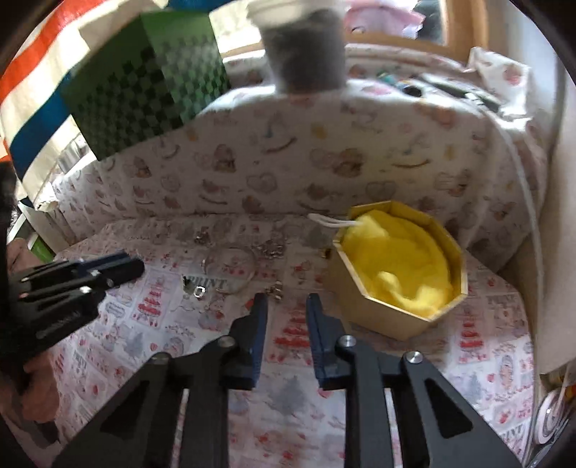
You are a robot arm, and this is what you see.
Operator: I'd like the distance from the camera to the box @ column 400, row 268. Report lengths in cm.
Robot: Around 16.4 centimeters.
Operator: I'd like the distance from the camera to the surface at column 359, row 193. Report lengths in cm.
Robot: Around 22.7 centimeters.
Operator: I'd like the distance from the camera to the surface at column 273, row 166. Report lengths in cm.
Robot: Around 21.9 centimeters.
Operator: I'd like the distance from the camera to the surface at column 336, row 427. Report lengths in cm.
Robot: Around 11.6 centimeters.
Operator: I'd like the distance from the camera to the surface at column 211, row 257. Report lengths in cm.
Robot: Around 24.7 centimeters.
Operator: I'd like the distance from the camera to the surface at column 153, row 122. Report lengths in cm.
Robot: Around 16.4 centimeters.
